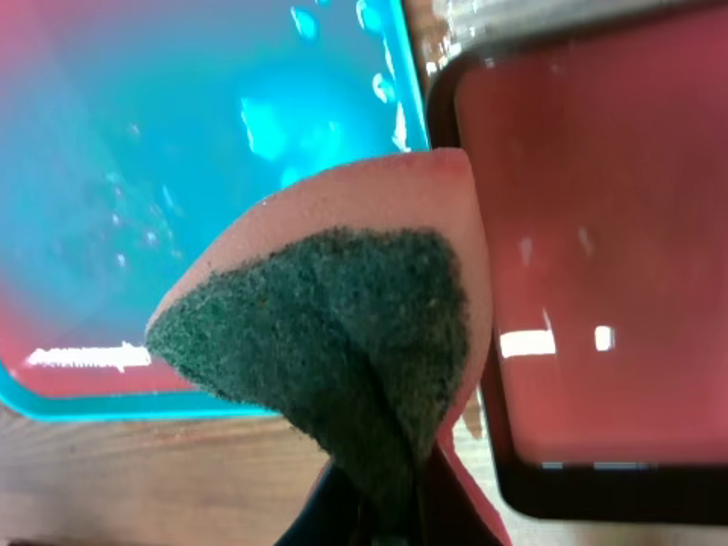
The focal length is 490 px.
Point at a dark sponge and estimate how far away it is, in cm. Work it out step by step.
Position in the image: (317, 334)
Opposite edges: (283, 413), (417, 231)
Size in pixels = √((417 - 283)² + (413 - 231)²) = 226 px
Actual size ≈ 3.4 cm
Depth = focal length × actual size / size in pixels = 490 × 3.4 / 226 = 7.4 cm
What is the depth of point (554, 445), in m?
0.31
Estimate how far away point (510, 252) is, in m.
0.26
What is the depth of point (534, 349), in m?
0.29
